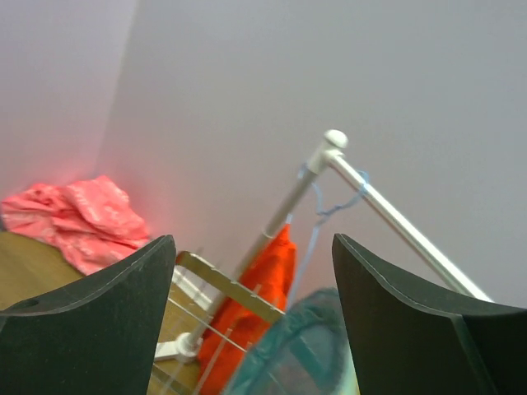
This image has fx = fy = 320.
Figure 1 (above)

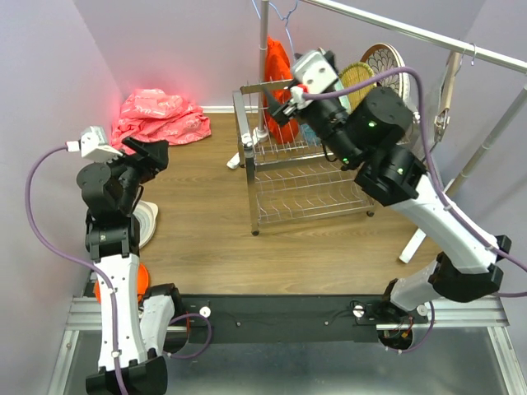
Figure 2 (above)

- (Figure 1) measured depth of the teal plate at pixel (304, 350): 0.330m
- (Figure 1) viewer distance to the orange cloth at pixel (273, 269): 0.537m
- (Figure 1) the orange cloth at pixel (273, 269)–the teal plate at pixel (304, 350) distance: 0.212m
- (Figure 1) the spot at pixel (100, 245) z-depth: 0.744m
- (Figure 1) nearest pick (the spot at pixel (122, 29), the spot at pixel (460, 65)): the spot at pixel (460, 65)
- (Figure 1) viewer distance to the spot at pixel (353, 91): 0.574m
